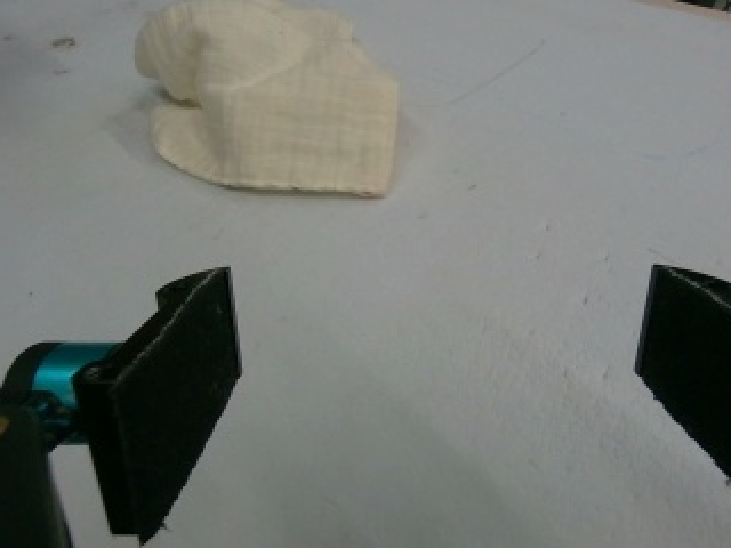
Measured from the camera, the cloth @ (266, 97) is twenty-four centimetres away.
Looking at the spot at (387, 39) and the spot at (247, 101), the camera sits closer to the spot at (247, 101).
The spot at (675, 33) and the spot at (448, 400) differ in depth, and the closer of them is the spot at (448, 400).
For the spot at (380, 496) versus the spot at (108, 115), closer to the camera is the spot at (380, 496).
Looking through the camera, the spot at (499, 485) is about fourteen centimetres away.
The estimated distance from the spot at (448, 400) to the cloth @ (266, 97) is seventeen centimetres.
